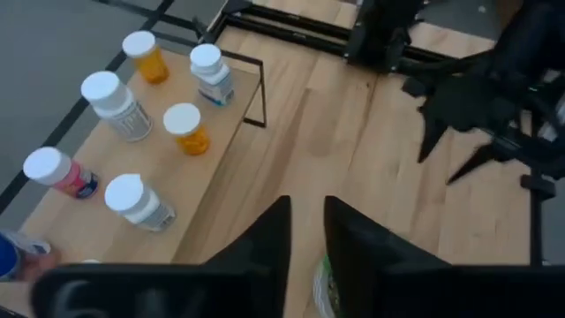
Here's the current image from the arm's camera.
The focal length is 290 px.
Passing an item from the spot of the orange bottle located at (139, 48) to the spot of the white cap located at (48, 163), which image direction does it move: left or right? left
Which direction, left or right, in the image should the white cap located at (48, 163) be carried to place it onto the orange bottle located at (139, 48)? right
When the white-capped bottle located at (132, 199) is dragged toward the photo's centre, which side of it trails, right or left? left
